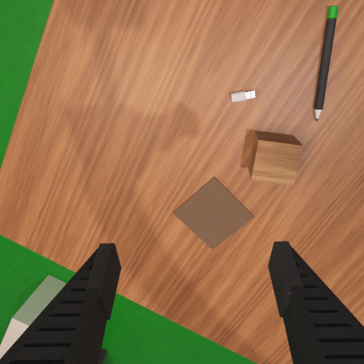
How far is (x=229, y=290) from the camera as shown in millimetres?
489

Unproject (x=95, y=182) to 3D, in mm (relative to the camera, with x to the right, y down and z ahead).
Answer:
(-127, 2, 450)

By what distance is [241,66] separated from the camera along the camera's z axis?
14.25 inches

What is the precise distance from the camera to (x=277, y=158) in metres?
0.346

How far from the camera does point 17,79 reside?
1.045 metres

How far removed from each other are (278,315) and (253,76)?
386 millimetres

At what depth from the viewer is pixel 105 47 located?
0.377 m

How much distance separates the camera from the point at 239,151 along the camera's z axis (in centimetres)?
40.1

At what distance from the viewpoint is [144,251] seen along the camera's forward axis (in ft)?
1.585

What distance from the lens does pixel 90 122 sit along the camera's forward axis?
1.367 feet

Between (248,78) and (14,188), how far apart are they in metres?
0.380

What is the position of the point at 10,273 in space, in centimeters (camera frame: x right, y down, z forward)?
(-76.2, 40.5, 137.7)

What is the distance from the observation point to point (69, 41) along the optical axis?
382 mm

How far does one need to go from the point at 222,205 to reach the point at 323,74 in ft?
0.696

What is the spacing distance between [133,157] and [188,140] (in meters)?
0.084

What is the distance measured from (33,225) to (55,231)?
1.49 inches

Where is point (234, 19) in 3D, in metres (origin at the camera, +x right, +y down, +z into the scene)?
(0.062, -0.189, 0.345)
